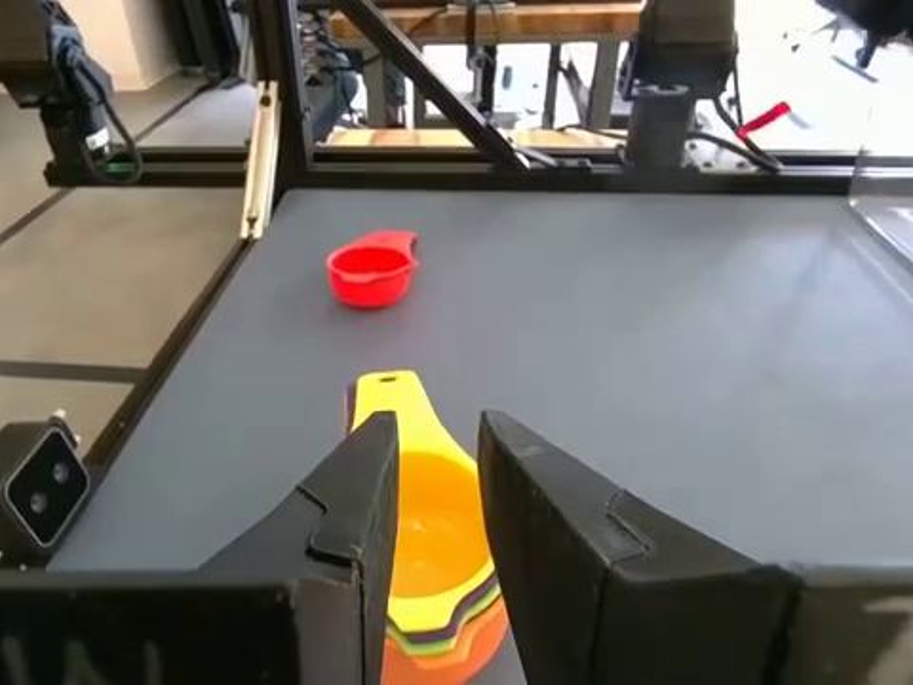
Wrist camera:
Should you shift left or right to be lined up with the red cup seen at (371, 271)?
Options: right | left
left
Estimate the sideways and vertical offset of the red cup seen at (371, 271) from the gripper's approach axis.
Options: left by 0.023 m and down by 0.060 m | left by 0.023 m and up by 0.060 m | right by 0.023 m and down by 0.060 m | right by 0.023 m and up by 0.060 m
left by 0.023 m and down by 0.060 m
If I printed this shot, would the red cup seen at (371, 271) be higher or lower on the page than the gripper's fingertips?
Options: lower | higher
higher
